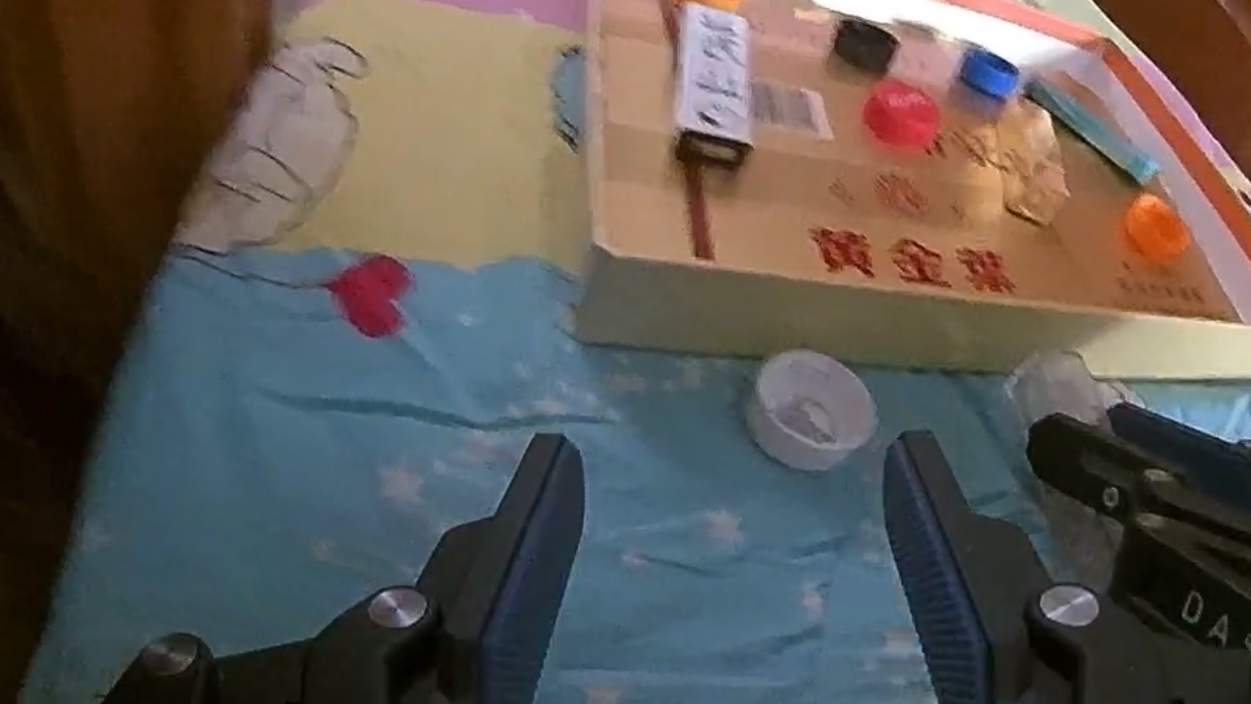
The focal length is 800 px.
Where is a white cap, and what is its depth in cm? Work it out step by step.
Pixel: (813, 408)
Edges: (754, 385), (868, 442)
Size in the image = sqrt((868 - 754)^2 + (442 - 385)^2) = 127 px
Actual size ≈ 3.1 cm
Distance from the camera = focal length * actual size / size in the image = 800 * 3.1 / 127 = 19.5 cm
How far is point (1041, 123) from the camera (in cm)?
35.9
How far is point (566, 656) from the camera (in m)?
0.137
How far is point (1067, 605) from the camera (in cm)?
7.4
